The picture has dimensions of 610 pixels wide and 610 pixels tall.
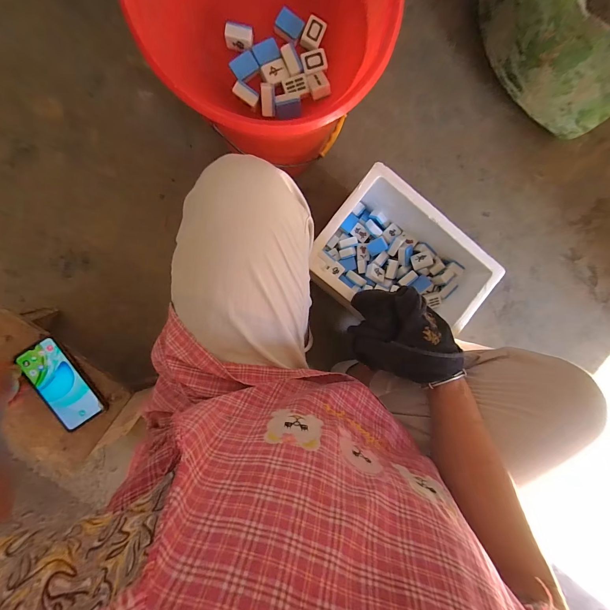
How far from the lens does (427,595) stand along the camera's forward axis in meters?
0.178

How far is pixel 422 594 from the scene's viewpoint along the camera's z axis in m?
0.178

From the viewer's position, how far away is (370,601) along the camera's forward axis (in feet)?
0.559

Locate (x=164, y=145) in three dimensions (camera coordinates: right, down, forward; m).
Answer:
(-0.327, -0.371, 0.703)

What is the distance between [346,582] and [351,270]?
563mm

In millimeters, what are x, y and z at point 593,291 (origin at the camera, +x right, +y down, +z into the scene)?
(777, -37, 814)

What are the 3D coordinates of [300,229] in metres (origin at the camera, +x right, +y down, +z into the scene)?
(-0.006, -0.091, 0.365)

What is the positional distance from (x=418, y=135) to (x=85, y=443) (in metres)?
0.966

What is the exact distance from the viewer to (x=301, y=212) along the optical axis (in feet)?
1.205

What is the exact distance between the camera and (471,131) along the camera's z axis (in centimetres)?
74.4

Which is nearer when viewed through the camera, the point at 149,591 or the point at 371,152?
the point at 149,591

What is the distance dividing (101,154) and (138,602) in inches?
32.50

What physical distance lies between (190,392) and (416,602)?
0.271 meters

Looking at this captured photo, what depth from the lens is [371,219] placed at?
2.214 ft

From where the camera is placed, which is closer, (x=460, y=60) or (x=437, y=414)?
(x=437, y=414)

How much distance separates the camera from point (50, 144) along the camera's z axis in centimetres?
70.5

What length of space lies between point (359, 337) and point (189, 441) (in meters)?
0.367

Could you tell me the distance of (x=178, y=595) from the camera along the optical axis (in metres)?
0.145

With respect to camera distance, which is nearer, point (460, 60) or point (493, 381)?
point (493, 381)

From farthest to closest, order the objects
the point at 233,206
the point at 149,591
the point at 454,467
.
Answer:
the point at 454,467, the point at 233,206, the point at 149,591

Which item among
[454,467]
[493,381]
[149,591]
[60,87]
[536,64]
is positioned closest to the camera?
[149,591]

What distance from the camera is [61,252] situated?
678mm

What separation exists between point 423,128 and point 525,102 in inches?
8.47
